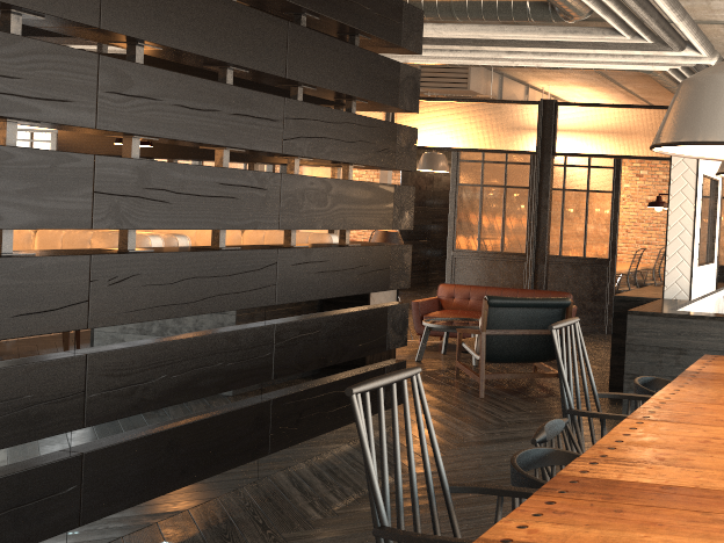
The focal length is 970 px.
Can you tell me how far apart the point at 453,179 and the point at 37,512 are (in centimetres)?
894

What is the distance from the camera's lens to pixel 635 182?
597 inches

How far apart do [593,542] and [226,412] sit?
3351mm

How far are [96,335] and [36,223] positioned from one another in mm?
583

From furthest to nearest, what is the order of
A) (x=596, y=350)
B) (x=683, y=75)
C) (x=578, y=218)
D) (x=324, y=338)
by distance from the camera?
(x=578, y=218) > (x=596, y=350) > (x=683, y=75) > (x=324, y=338)

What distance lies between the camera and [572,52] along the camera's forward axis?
24.9 ft

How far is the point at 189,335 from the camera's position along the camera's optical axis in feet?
16.1

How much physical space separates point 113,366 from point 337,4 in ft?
7.73

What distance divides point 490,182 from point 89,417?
28.2ft

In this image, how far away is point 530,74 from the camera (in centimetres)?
1152

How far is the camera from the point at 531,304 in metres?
7.65

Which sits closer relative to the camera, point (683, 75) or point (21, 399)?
point (21, 399)

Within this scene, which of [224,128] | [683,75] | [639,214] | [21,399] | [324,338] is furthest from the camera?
[639,214]

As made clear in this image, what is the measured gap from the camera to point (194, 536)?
4633 millimetres

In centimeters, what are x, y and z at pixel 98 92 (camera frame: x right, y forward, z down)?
(-95, 428, -69)

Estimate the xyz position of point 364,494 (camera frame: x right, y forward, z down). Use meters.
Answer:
(0.03, 5.15, 1.12)

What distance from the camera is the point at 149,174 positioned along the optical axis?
4549 millimetres

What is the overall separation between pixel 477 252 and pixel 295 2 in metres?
7.46

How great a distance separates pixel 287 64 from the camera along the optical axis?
5326 mm

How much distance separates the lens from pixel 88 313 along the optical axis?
14.2 feet

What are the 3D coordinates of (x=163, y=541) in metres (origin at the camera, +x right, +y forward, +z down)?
(-0.76, 4.59, 1.12)

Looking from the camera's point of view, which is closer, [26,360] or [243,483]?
[26,360]

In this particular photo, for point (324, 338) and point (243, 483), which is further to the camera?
point (324, 338)
